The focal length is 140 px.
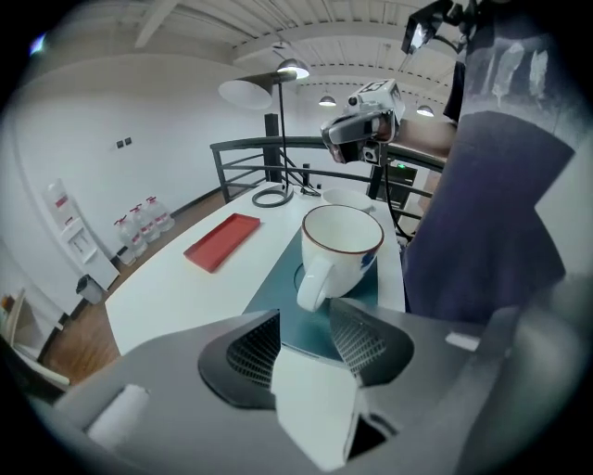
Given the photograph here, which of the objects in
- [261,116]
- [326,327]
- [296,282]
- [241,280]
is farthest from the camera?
[261,116]

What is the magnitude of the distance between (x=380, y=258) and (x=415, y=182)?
4939 mm

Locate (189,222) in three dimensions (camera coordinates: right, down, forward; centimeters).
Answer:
(-168.5, -18.9, 177.5)

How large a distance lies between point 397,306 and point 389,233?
0.772 ft

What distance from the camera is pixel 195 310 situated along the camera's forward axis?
19.5cm

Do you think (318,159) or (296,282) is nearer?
(296,282)

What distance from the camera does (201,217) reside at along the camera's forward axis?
1.871 metres

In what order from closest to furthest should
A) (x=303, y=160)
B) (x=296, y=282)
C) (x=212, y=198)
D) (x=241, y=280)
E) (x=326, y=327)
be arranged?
(x=326, y=327)
(x=296, y=282)
(x=241, y=280)
(x=212, y=198)
(x=303, y=160)

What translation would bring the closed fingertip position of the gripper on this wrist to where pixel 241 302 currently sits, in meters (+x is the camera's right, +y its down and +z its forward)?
(-0.112, 0.065, 0.108)

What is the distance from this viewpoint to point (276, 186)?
0.609m

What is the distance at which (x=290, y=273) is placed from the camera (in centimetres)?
19.2

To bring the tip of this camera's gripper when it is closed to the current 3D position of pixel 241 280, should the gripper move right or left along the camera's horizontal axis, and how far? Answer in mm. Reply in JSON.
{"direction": "left", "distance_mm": 126}

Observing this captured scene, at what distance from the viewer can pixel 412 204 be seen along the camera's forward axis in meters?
3.460

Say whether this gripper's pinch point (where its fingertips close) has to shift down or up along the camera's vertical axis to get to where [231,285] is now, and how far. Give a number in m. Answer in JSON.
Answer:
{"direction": "down", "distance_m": 0.044}

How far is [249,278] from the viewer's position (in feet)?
0.852

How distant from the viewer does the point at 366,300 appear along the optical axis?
15.9 centimetres

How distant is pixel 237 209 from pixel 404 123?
0.542 m

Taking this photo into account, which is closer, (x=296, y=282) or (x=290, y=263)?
(x=296, y=282)

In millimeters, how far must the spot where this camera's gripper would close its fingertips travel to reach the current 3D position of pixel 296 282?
74

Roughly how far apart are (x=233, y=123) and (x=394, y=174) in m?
4.632

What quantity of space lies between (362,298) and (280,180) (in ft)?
7.817

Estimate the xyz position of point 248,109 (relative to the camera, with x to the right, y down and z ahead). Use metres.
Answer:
(-1.122, -2.649, 2.284)

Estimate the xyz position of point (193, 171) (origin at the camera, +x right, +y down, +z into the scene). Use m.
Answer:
(-1.810, -1.062, 1.879)

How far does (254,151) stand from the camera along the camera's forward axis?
2757mm

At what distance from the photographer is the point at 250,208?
1.589ft

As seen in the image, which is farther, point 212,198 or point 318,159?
point 318,159

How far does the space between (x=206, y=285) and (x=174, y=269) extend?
0.112 m
